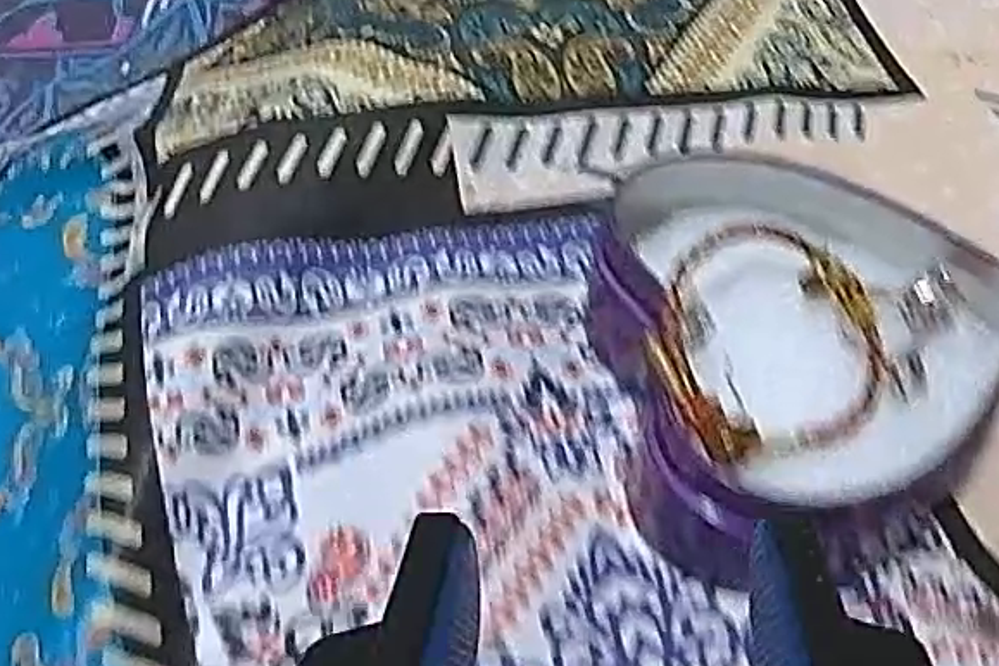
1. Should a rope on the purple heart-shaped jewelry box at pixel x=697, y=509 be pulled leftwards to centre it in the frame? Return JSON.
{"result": "yes"}
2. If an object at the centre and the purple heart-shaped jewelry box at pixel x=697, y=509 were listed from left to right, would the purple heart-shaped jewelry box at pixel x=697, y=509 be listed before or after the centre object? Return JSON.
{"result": "after"}
